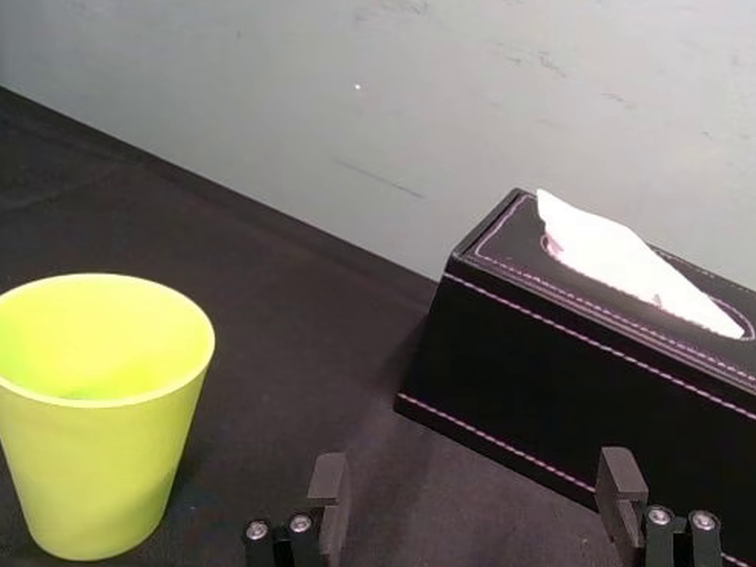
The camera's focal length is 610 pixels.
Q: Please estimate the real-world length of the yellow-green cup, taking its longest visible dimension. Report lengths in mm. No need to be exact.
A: 94 mm.
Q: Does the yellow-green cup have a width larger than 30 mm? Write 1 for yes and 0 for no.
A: 1
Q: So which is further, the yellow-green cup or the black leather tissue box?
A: The black leather tissue box.
